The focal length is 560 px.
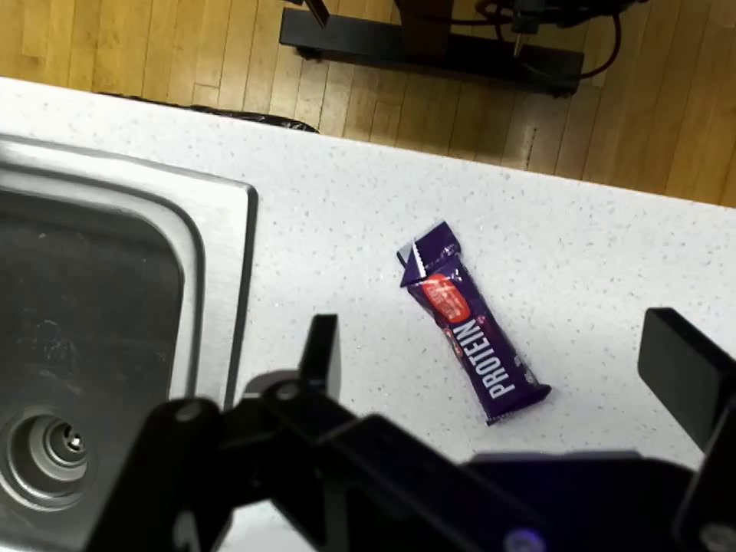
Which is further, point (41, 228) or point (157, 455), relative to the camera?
point (41, 228)

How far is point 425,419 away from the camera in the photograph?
0.405 metres

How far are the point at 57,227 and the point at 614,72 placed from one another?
3.664ft

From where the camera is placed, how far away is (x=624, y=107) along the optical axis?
116.3cm

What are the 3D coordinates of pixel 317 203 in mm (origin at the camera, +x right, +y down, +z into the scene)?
(-35, -51, 391)

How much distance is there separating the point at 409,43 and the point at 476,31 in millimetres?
200

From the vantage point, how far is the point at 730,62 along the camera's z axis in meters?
1.126

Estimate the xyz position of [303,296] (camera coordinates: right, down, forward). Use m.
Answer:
(-0.046, 0.014, 0.402)

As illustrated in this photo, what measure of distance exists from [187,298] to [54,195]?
4.87 inches

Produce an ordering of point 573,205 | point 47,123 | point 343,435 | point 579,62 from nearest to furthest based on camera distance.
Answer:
point 343,435 → point 573,205 → point 47,123 → point 579,62

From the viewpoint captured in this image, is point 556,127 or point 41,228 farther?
point 556,127

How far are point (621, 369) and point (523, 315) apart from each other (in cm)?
7.7

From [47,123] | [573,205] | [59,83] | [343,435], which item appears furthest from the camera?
[59,83]

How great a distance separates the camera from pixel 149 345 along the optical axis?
42.9 centimetres

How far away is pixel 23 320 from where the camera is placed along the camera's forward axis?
17.48 inches

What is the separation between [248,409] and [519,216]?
0.295m

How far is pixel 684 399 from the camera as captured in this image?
0.441ft

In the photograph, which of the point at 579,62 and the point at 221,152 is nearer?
the point at 221,152

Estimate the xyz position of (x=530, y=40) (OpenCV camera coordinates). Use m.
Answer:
(0.336, -0.486, 1.137)

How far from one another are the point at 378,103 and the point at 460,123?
0.607ft

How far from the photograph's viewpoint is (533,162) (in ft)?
3.947

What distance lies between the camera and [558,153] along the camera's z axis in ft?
3.917

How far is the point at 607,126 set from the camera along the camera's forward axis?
1173 millimetres
